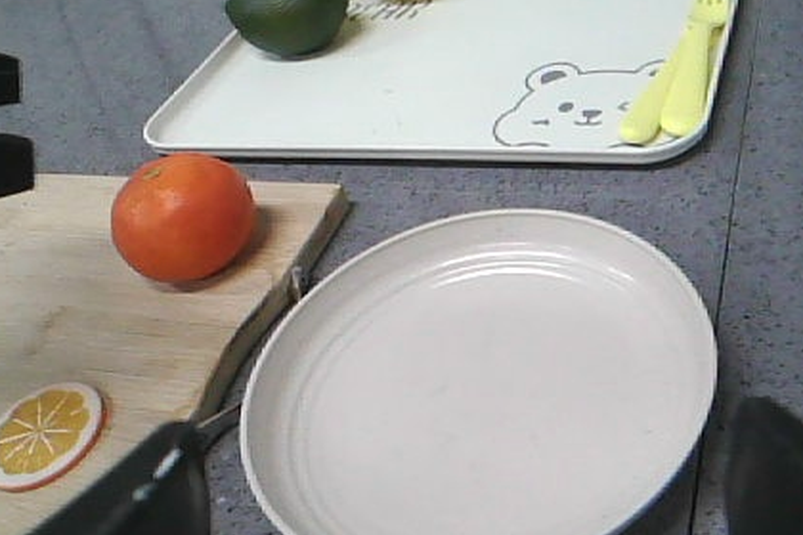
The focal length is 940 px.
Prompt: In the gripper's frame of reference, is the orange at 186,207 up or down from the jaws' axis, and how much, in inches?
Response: down: 3.3 inches

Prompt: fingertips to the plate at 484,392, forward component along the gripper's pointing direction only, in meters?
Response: 0.254 meters

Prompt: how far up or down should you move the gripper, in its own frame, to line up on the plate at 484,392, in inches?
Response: down: 5.5 inches

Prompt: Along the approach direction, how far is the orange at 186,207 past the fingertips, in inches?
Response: 13.2 inches

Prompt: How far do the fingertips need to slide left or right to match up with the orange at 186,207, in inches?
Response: left: 5.5 inches

